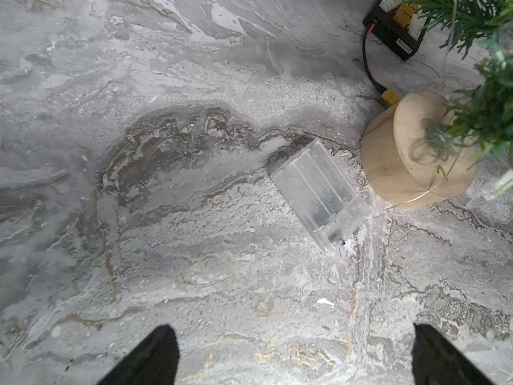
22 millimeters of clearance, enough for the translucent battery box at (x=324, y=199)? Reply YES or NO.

NO.

